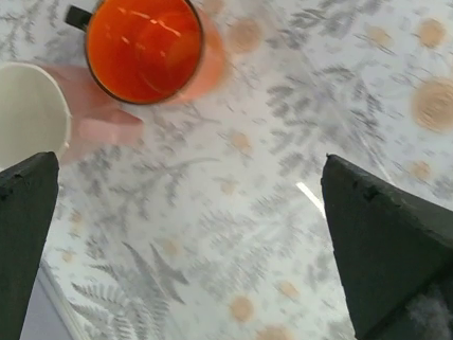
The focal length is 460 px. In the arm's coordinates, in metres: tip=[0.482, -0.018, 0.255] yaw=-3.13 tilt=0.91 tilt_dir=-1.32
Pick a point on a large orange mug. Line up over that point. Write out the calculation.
Large orange mug: pixel (155, 49)
Going straight down, the gripper lands at: (273, 128)
Gap right in the image ~ -0.088 m
Gap up in the image ~ 0.063 m
Image right, in the arm's axes = (cos(yaw), sin(yaw)) = (cos(-3.13), sin(-3.13)) = (-1.000, -0.012)
Image up, in the arm's axes = (-sin(yaw), cos(yaw)) = (0.012, -1.000)
Move = gap right * image right + gap up * image up = -0.088 * (-1.000, -0.012) + 0.063 * (0.012, -1.000) = (0.089, -0.062) m
New position = tip + move = (0.482, -0.018) + (0.089, -0.062) = (0.571, -0.080) m
Length of the move = sqrt(0.089**2 + (-0.062)**2) = 0.108 m
Lined up to begin with (within 0.02 m)? 0.108 >= 0.02, so no
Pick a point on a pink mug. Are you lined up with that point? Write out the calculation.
Pink mug: pixel (42, 109)
Going straight down, the gripper lands at: (273, 128)
Gap right in the image ~ -0.145 m
Gap up in the image ~ 0.016 m
Image right, in the arm's axes = (cos(yaw), sin(yaw)) = (cos(-3.13), sin(-3.13)) = (-1.000, -0.012)
Image up, in the arm's axes = (-sin(yaw), cos(yaw)) = (0.012, -1.000)
Move = gap right * image right + gap up * image up = -0.145 * (-1.000, -0.012) + 0.016 * (0.012, -1.000) = (0.145, -0.014) m
New position = tip + move = (0.482, -0.018) + (0.145, -0.014) = (0.627, -0.032) m
Length of the move = sqrt(0.145**2 + (-0.014)**2) = 0.146 m
Lined up (within 0.02 m)? 0.146 >= 0.02, so no
